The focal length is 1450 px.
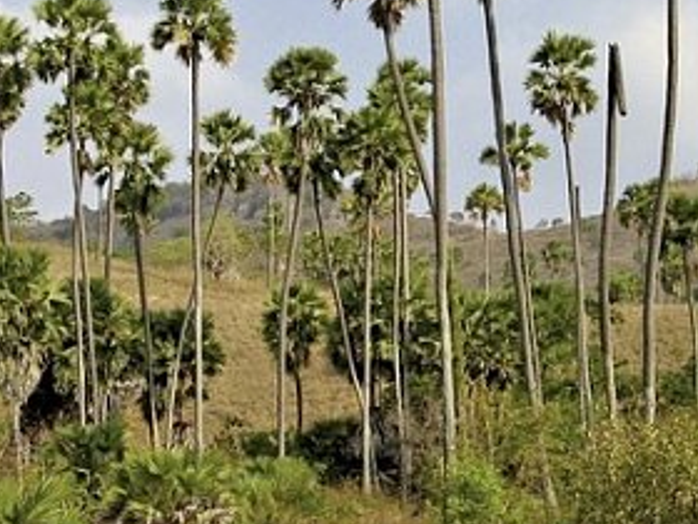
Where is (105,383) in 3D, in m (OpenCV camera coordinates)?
(-9.80, 4.85, 60.04)

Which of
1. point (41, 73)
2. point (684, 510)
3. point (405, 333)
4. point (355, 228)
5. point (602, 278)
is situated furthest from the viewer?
point (355, 228)

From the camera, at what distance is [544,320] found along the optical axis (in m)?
60.5

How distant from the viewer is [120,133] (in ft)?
185

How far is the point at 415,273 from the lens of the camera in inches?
2875

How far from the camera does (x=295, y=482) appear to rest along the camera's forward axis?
40474 mm

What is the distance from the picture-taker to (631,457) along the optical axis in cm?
1752

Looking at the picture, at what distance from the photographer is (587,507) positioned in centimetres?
1830

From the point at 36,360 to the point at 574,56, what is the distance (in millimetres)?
22626

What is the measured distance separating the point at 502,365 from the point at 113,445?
22102 mm

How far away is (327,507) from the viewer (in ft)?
132

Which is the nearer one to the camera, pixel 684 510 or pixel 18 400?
pixel 684 510

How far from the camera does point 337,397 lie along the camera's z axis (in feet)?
265

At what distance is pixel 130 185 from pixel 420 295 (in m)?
12.9

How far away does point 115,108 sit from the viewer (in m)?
55.2

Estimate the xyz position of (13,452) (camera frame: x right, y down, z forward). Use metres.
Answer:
(-11.64, 6.59, 52.01)

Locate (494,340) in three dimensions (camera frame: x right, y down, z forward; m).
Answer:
(5.77, 3.08, 57.49)

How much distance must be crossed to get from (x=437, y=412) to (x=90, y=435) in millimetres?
19778

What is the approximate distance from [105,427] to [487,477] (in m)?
10.1

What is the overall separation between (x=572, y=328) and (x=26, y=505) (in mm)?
35597

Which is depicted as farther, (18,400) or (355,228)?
(355,228)

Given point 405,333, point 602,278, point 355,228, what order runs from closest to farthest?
1. point 602,278
2. point 405,333
3. point 355,228
